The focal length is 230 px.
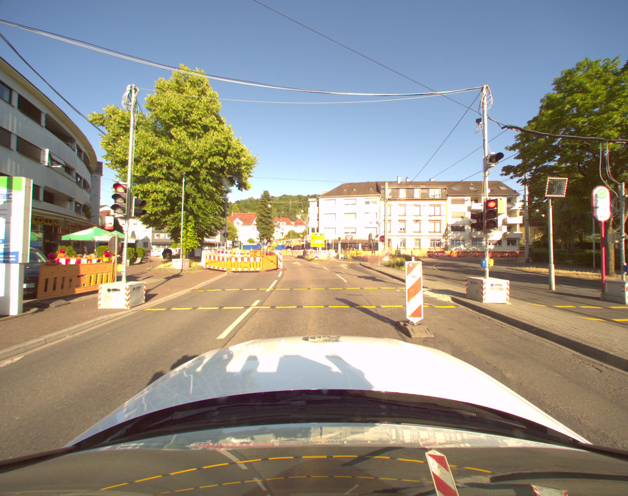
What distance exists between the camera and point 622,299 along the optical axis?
23.1ft

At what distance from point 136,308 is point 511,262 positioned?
3305cm

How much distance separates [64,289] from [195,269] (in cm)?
853

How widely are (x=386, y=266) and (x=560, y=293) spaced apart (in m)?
10.3

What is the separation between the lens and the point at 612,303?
22.9 feet

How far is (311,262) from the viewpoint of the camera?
24.6 m

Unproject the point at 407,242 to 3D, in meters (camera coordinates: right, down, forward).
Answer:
(17.84, -0.75, 47.18)

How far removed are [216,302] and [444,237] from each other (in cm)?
4890

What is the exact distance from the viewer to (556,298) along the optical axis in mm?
7619

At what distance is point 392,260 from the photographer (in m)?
21.5

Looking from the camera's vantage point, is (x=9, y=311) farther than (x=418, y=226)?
No

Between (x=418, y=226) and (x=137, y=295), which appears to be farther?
(x=418, y=226)

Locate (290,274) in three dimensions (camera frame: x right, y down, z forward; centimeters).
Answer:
(-168, 163, 1407)

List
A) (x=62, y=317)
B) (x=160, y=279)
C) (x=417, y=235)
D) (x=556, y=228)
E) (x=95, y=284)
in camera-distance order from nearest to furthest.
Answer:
(x=62, y=317) < (x=95, y=284) < (x=160, y=279) < (x=556, y=228) < (x=417, y=235)

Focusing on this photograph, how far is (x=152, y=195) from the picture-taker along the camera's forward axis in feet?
45.7

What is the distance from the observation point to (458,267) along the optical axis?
19.5 metres

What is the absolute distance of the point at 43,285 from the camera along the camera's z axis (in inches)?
268

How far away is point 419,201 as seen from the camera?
47202 millimetres

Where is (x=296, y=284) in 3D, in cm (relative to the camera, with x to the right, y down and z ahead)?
(-94, 160, 1001)

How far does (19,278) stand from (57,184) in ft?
65.2

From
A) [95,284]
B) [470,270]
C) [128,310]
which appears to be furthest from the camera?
[470,270]

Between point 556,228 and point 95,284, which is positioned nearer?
point 95,284

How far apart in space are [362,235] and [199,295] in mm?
42394
